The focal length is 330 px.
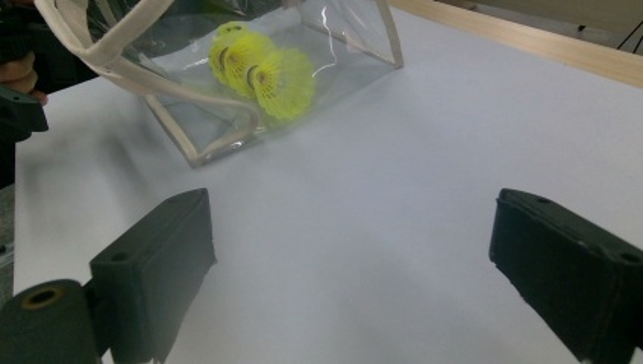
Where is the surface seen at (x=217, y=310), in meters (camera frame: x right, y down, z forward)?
(-0.063, 0.079, 0.201)

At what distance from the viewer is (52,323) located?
0.163ft

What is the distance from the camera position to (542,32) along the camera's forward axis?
1.371 feet

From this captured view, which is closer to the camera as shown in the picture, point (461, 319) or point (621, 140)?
point (461, 319)

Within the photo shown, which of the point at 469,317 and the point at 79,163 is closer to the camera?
the point at 469,317

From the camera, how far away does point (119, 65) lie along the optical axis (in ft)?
0.586

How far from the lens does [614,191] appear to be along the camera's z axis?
8.74 inches

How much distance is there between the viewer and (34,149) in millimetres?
349

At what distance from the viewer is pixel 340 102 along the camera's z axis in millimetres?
334

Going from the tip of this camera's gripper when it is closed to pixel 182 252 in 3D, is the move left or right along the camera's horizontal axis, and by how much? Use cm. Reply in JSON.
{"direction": "left", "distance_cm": 4.1}

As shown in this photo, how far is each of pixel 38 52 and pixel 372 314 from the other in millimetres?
325

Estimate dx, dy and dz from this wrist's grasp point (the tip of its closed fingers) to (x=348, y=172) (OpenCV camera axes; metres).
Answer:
(0.013, -0.014, 0.155)

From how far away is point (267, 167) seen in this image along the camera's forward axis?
28.1 centimetres

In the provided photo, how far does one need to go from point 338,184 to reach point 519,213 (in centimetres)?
17.9

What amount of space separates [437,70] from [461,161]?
0.138 metres

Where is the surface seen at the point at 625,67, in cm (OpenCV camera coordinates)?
(32.2, -12.0, 34.6)

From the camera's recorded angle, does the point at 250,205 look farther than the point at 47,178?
No

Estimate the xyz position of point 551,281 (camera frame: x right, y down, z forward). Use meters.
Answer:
(0.053, 0.023, 0.075)

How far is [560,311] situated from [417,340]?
11.7cm

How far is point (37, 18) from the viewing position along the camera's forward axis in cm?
26.3

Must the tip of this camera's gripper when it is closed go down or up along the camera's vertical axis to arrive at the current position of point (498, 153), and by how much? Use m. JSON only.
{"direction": "up", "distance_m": 0.028}

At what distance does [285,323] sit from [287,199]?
0.094 meters

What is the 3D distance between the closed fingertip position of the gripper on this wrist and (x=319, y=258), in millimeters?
113

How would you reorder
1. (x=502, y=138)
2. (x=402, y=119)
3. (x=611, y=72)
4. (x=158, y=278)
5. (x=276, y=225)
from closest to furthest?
1. (x=158, y=278)
2. (x=276, y=225)
3. (x=502, y=138)
4. (x=402, y=119)
5. (x=611, y=72)

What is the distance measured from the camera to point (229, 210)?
254 millimetres

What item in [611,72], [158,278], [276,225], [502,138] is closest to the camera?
[158,278]

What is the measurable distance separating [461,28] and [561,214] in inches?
17.98
